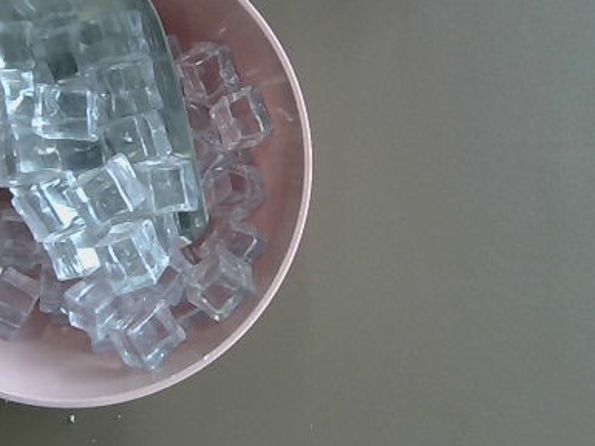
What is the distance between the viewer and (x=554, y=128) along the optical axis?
15.89 inches

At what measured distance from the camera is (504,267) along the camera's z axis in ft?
1.32

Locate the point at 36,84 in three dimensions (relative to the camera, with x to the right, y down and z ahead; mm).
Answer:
(-111, -59, 293)

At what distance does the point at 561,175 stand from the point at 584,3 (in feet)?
0.31

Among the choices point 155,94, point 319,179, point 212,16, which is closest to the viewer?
point 155,94

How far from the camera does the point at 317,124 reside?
391 millimetres

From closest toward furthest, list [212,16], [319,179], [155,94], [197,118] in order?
[155,94]
[212,16]
[197,118]
[319,179]

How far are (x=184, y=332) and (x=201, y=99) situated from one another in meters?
0.11

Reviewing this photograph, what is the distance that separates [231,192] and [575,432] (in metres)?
0.23

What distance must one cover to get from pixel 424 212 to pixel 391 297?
49mm

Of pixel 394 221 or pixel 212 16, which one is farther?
pixel 394 221

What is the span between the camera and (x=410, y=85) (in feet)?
1.30

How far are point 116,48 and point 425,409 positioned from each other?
250 mm

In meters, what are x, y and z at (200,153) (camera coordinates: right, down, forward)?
(-0.047, -0.033, 0.340)

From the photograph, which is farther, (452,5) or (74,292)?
(452,5)

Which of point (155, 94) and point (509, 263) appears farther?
point (509, 263)

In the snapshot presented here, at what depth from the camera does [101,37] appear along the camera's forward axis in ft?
0.96

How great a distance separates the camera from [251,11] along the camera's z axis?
28.8 cm

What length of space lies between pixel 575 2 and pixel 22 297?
0.33 m

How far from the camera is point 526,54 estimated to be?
401 millimetres

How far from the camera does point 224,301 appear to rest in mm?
312

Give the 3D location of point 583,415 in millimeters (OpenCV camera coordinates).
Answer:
(153, 104, 408)

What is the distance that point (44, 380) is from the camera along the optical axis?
0.30m
